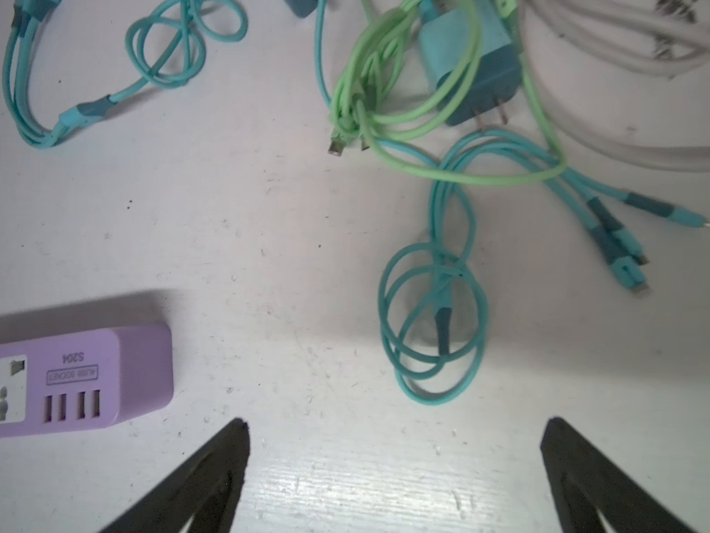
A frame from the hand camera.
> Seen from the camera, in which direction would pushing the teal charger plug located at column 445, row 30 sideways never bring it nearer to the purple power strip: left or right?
right
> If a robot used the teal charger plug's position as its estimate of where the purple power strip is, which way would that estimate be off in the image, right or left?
right
